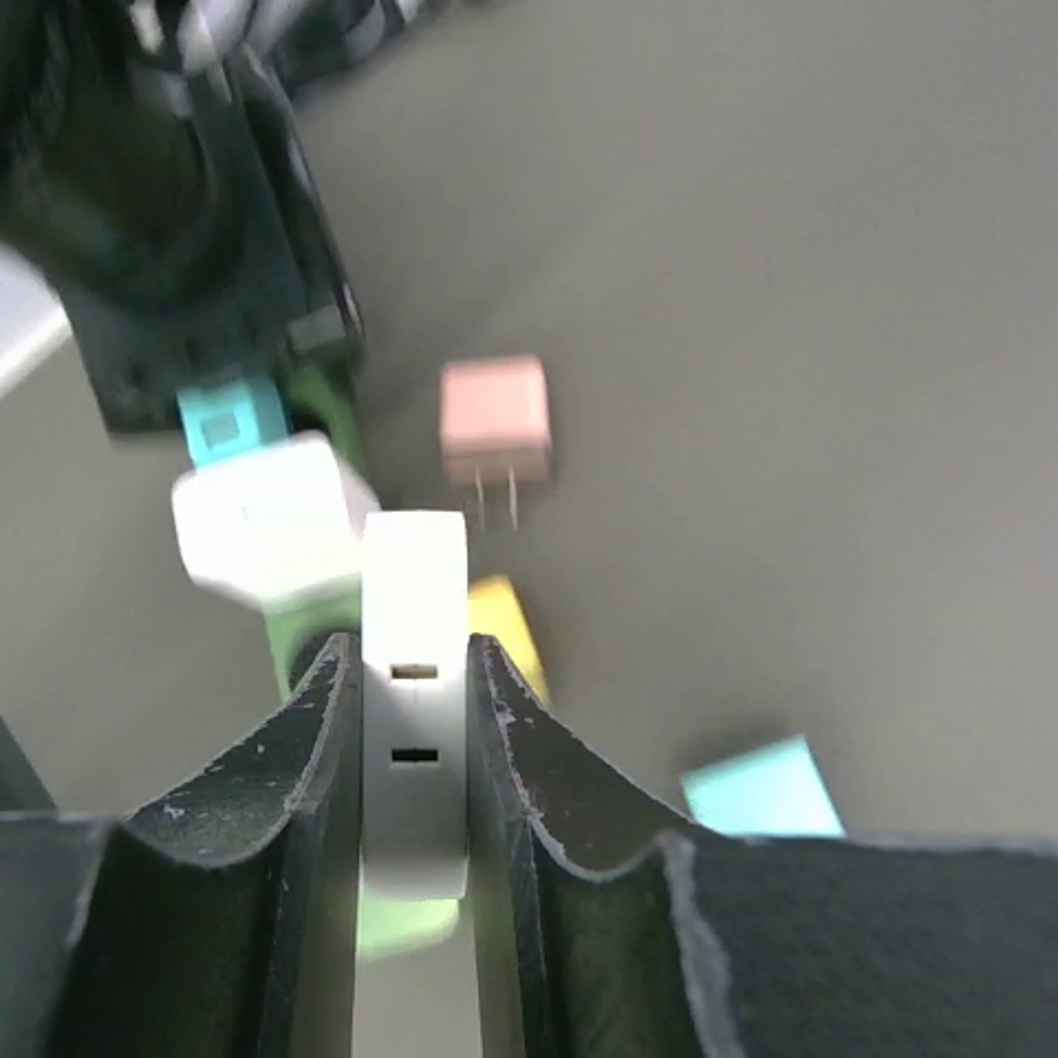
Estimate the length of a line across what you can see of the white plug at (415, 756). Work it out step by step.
Actual size ≈ 6.1 cm
Edge pixels: (415, 512), (415, 898)
Apparent size = 898 - 512 = 386 px
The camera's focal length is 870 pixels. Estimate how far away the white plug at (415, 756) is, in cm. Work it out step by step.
Distance from the camera = focal length * actual size / apparent size = 870 * 6.1 / 386 = 13.7 cm
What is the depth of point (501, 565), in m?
0.336
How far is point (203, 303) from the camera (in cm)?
27.0
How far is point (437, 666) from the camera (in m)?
0.136
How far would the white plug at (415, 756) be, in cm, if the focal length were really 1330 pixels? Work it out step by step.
Distance from the camera = focal length * actual size / apparent size = 1330 * 6.1 / 386 = 21.0 cm
